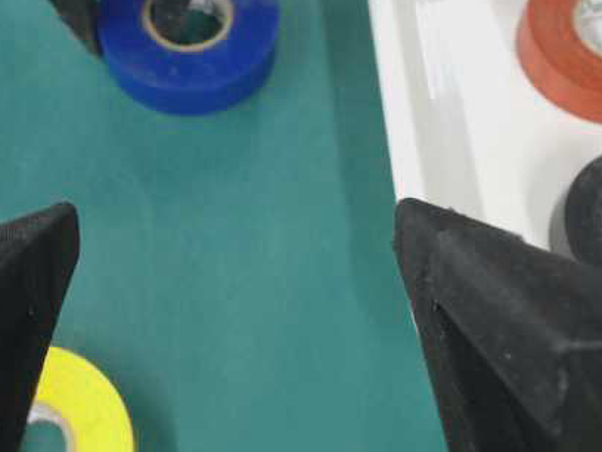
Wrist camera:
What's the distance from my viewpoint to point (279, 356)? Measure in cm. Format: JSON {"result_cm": 33.8}
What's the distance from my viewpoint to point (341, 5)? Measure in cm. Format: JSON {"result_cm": 39.9}
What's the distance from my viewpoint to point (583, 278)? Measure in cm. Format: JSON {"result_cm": 11.3}
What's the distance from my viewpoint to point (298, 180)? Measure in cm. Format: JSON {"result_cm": 36.5}
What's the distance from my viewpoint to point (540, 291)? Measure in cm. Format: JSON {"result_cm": 10.8}
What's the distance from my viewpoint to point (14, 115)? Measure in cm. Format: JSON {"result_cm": 36.8}
